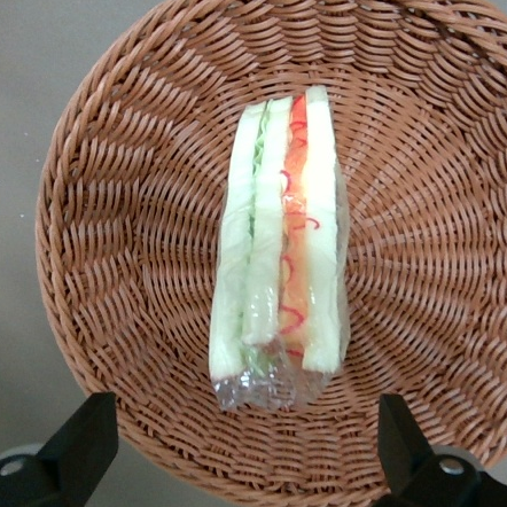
(1) On the wrist camera, does the arm need to shift up or down to be pointed dead at the basket at (465,207)? Answer in a sentence.
Solution: Head up to aim at the basket at (465,207).
(2) From where this photo was taken, how far away is the basket at (465,207)? [millimeters] Tell me briefly.
Solution: 256 millimetres or so.
(3) Camera view: the sandwich at (281,247) left or right of the gripper? Answer in a sentence.
Solution: For the sandwich at (281,247), it's right.
(4) Test item: indicate whether the basket at (465,207) is located left or right of the gripper. Answer in a sentence.
Solution: Pretty sure it's right.
(5) What's the approach-axis offset to the sandwich at (281,247) from the fingertips? [millimeters] Answer in a sentence.
Solution: It's 22 millimetres.
(6) For the sandwich at (281,247), give the up-or-down offset from the gripper's boresight in the wrist image. [millimeters] Tell me briefly.
Solution: Target offset 54 millimetres up.
